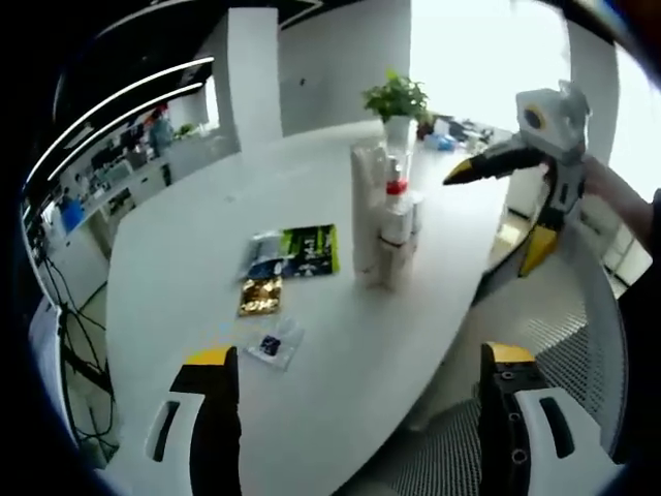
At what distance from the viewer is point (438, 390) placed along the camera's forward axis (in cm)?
18.7

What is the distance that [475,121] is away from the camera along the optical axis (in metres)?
1.240

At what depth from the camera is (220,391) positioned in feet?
0.198

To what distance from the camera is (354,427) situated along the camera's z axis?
0.162 metres

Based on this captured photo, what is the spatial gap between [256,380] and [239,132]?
2774 mm

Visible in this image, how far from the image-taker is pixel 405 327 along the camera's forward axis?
0.808 ft

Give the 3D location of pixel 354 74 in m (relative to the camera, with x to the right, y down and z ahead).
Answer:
(0.040, -2.153, 1.983)

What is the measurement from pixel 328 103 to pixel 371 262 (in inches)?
115.51

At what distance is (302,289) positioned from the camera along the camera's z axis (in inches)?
11.54

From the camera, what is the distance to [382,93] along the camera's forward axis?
0.861 meters

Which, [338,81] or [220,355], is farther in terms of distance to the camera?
[338,81]

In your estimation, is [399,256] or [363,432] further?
[399,256]

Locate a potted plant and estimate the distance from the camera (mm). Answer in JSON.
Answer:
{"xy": [397, 109], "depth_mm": 867}

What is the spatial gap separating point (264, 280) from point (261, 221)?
0.171 m

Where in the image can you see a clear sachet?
[275, 342]

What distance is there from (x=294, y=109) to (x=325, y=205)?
3.022m

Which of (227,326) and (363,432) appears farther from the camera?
(227,326)

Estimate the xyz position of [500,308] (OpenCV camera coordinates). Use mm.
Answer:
(205, 74, 245)

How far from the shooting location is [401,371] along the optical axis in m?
0.205

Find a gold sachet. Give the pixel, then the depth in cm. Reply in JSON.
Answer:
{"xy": [259, 297], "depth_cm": 28.0}
